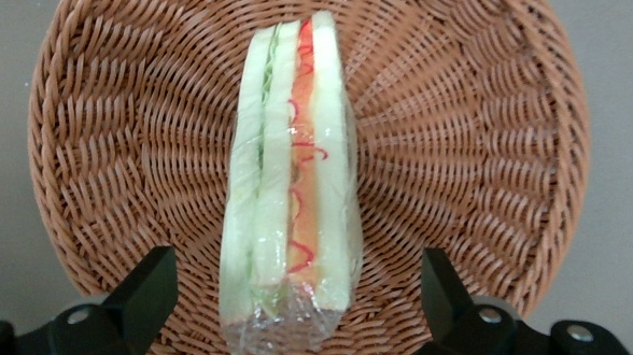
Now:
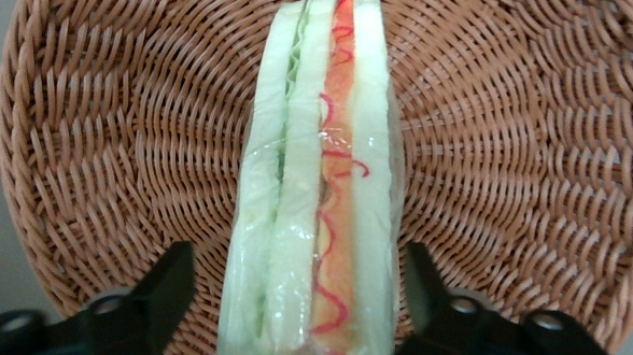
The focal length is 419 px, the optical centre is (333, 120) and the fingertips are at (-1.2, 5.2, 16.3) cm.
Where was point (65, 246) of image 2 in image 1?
[88, 244]
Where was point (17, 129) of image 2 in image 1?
[46, 147]
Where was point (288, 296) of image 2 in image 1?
[268, 246]
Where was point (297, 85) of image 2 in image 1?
[271, 94]
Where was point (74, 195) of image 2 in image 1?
[93, 200]
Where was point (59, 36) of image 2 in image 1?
[76, 68]
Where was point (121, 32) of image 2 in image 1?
[125, 62]
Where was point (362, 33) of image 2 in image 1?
[319, 50]
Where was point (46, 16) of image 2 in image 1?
[66, 53]
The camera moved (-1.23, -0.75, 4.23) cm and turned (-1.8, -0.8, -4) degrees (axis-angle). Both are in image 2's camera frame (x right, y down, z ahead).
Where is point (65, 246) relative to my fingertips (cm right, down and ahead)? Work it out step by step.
Same point in image 1: (88, 244)
Lens distortion: small
With the camera's turn undone = (88, 244) rotated by (1.8, 0.8, 4) degrees = (90, 212)
Disparity in y = 212 - 246 = -34 px
Pixels from centre = 212 - 120 = 92 px
Depth = (focal length × move down - pixels from centre × move ahead) / disparity = (419 × (-0.75) - 92 × 4.23) / (-34) = (-314.25 - 389.16) / (-34) = -703.41 / (-34) = 20.7 cm
Right of the camera ≈ -13.4 cm
Down from the camera ≈ 6.3 cm
Offset = (right, down, depth) - fingertips = (-13.4, 6.3, 20.7) - (-1.2, 5.2, 16.3) = (-12.2, 1.1, 4.4) cm
Between the fingers? no
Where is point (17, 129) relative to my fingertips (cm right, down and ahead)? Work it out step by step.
Same point in image 1: (46, 147)
Lens distortion: small
With the camera's turn undone = (46, 147) rotated by (1.8, 0.8, 4) degrees = (54, 114)
Disparity in x = 54 - 17 = 37 px
Pixels from centre = 54 - 333 = -279 px
Depth = (focal length × move right - pixels from centre × move ahead) / disparity = (419 × (-1.23) - (-279) × 4.23) / 37 = (-515.37 - (-1180.17)) / 37 = 664.8 / 37 = 18.0 cm
Right of the camera = (x - centre x) × depth / focal length = (17 - 333) × 18.0 / 419 = -13.6 cm
Down from the camera = (y - centre y) × depth / focal length = (129 - 120) × 18.0 / 419 = 0.4 cm
Offset = (right, down, depth) - fingertips = (-13.6, 0.4, 18.0) - (-1.2, 5.2, 16.3) = (-12.4, -4.8, 1.7) cm
Between the fingers? no
